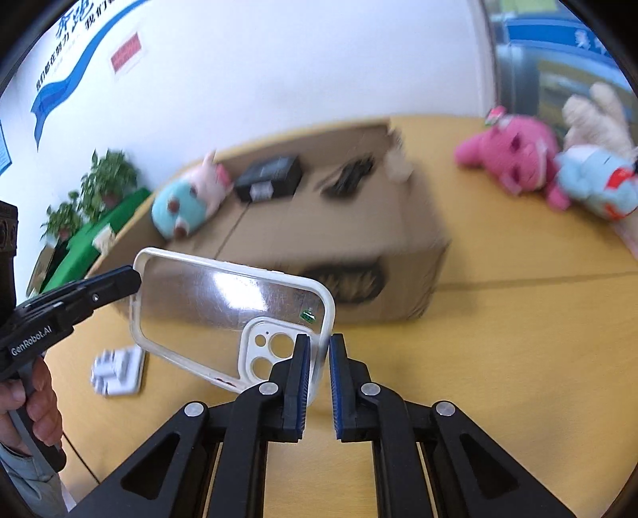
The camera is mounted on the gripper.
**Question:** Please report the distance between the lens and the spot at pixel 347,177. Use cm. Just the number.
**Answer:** 34.4

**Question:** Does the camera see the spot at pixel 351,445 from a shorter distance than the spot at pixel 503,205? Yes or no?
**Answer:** Yes.

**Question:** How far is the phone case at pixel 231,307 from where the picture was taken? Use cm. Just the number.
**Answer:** 14.2

